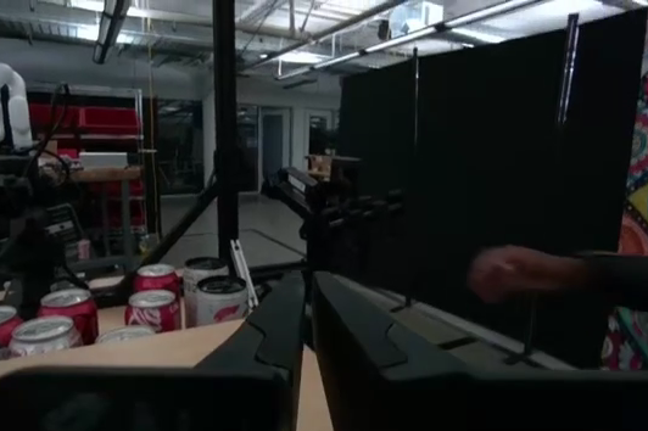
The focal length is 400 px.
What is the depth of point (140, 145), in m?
3.50
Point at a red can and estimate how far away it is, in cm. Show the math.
Location: (70, 303)
Opposite edges: (48, 294), (98, 325)
Size in pixels = √((98 − 48)² + (325 − 294)²) = 59 px
Actual size ≈ 6.9 cm
Depth = focal length × actual size ÷ size in pixels = 400 × 6.9 ÷ 59 = 46.8 cm
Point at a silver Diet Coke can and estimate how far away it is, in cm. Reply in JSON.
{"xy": [48, 334], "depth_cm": 38.4}
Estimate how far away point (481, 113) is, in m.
1.98
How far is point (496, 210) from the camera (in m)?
1.94
